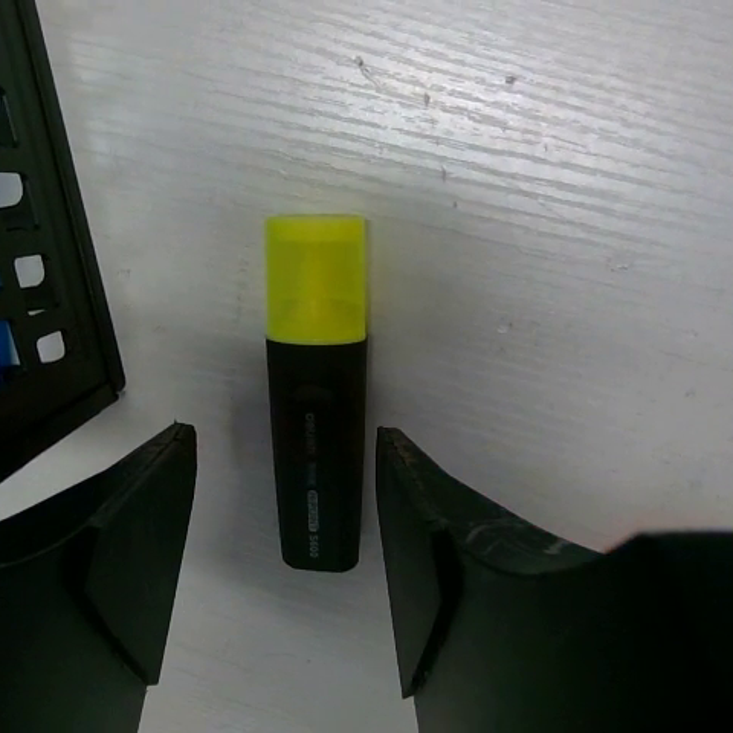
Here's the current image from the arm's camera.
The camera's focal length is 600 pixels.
<question>Would the yellow highlighter go between two walls 6 centimetres apart?</question>
<answer>Yes.</answer>
<question>please estimate depth for the yellow highlighter
Roughly is fine.</question>
<answer>Roughly 16 centimetres from the viewpoint.</answer>
<question>Give the depth of the black rack relative to the camera. Roughly is fine.</question>
<answer>It's roughly 17 centimetres from the lens.</answer>
